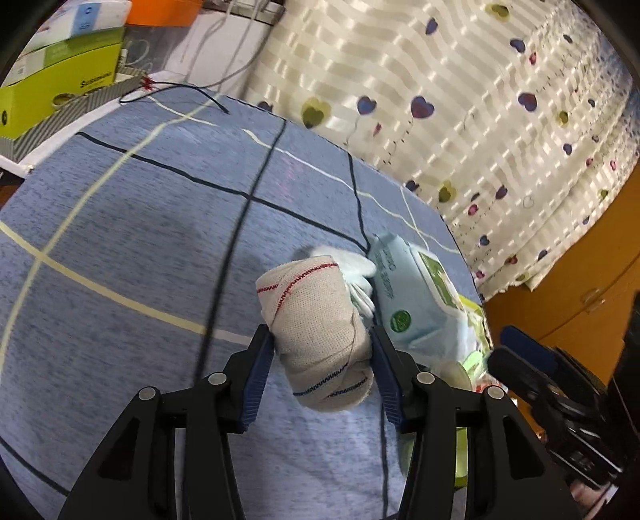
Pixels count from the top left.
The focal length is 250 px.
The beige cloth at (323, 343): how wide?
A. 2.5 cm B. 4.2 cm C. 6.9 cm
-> B
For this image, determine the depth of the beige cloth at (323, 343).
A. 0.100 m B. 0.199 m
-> A
